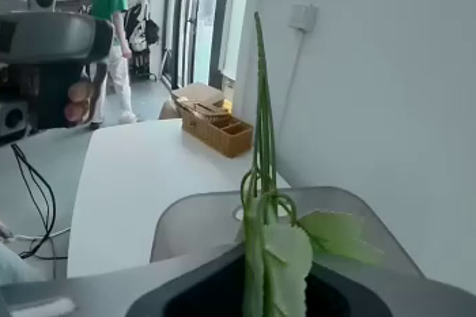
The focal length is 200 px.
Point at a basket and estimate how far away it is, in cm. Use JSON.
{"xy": [212, 125], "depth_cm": 70.2}
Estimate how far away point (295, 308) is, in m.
0.065
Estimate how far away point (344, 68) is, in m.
0.564
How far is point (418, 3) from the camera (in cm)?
35.9
